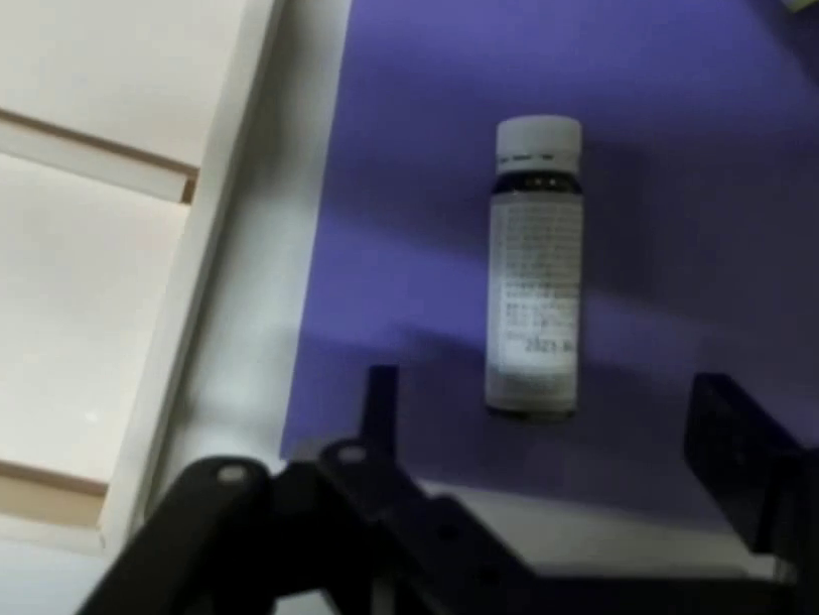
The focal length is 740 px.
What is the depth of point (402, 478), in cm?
11.5
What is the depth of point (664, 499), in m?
0.222
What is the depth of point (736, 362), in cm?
22.4
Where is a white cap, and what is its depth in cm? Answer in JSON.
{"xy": [537, 139], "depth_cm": 19.8}
